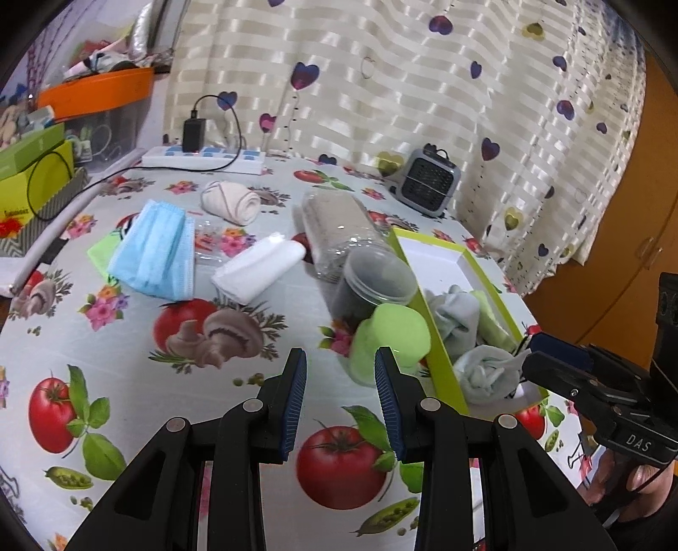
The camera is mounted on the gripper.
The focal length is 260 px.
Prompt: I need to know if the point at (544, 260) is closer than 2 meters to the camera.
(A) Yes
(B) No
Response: (A) Yes

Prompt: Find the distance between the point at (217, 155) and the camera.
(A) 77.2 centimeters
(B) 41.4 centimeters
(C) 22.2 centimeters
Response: (B) 41.4 centimeters

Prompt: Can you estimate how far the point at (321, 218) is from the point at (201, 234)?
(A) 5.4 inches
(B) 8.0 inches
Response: (A) 5.4 inches

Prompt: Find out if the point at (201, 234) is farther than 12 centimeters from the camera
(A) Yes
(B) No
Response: (A) Yes

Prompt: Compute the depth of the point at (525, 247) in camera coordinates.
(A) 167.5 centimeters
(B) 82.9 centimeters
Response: (B) 82.9 centimeters

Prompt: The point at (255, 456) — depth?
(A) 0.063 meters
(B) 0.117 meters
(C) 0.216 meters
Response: (A) 0.063 meters

